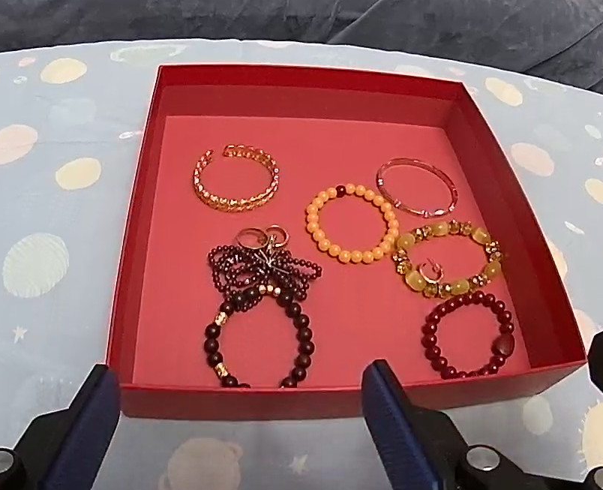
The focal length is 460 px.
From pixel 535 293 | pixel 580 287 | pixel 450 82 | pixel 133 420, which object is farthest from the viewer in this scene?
pixel 450 82

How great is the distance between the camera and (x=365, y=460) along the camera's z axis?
0.218 m

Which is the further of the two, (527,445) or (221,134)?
(221,134)

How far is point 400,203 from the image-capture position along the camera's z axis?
0.320 m

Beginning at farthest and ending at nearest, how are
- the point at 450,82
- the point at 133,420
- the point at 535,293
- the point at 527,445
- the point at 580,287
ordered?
the point at 450,82, the point at 580,287, the point at 535,293, the point at 527,445, the point at 133,420

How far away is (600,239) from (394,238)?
0.204 meters

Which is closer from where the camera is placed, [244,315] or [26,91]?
[244,315]

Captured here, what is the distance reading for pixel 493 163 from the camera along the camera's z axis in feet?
1.018

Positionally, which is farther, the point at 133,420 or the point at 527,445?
the point at 527,445

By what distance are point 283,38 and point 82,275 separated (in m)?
0.707

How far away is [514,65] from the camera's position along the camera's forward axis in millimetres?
903

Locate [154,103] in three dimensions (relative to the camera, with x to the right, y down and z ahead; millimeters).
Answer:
(-97, -96, 288)

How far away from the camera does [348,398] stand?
19.7cm

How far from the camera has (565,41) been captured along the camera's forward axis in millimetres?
875

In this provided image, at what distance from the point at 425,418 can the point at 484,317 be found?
20.6cm

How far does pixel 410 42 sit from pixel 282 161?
2.214 ft

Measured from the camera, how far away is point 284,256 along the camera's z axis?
278 millimetres

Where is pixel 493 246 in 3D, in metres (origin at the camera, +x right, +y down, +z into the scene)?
(0.135, 0.001, 0.304)

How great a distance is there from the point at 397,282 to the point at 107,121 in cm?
25.5

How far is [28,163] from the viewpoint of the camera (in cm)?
30.4

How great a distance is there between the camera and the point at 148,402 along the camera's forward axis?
0.190 metres

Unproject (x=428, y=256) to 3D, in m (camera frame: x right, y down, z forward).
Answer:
(0.085, 0.007, 0.300)

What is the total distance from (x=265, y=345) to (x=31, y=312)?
5.51 inches
